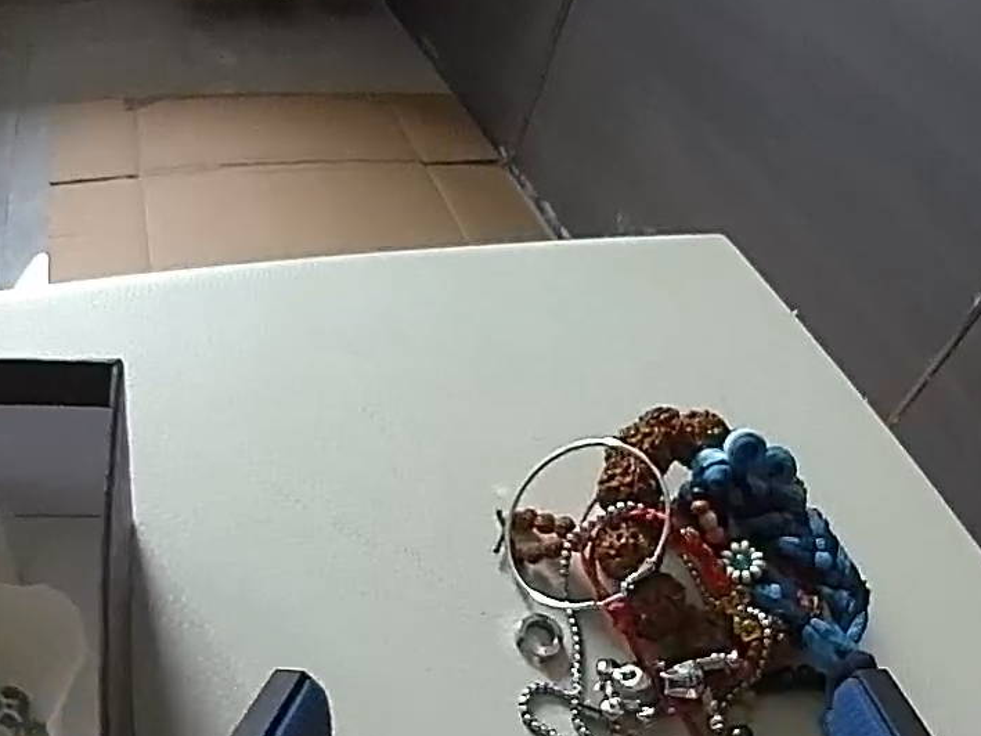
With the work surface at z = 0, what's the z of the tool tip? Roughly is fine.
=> approx. 3 in
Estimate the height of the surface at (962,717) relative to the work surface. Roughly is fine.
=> approx. 0 in
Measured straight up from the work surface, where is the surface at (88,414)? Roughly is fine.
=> approx. 2 in
